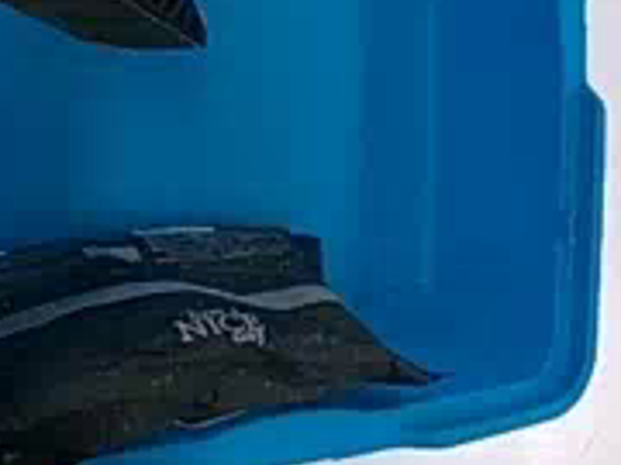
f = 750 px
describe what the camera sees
A blurry view into a blue plastic bin with a dark packet with pale lettering lying along the bottom of the view and part of another dark object at the top left.
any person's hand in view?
No, there's no hand in view.
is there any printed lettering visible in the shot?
yes, pale lettering
what is distance of the black packet at (153,353) to the camera
I need it in cm.
19.6 centimetres
